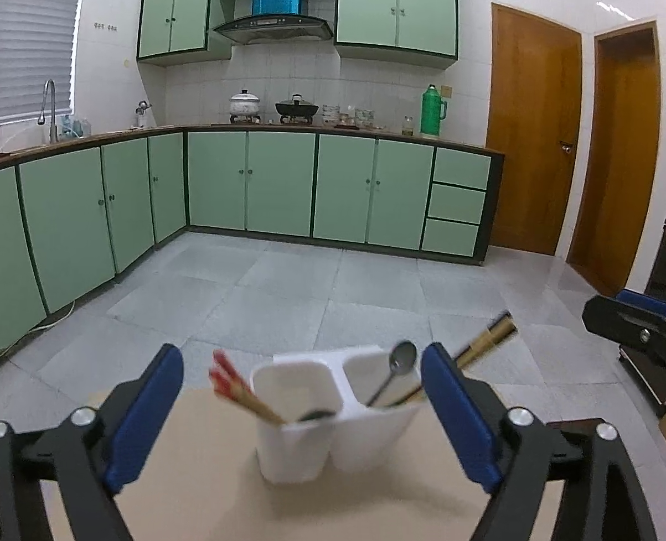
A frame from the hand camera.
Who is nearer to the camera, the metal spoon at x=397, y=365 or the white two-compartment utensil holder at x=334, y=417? the white two-compartment utensil holder
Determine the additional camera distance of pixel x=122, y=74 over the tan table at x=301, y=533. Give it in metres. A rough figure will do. 1.61m
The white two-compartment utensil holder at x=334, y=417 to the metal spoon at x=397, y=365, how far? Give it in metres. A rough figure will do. 0.10m
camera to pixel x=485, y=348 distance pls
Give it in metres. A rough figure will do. 0.24m
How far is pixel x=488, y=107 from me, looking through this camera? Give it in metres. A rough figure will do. 2.24m
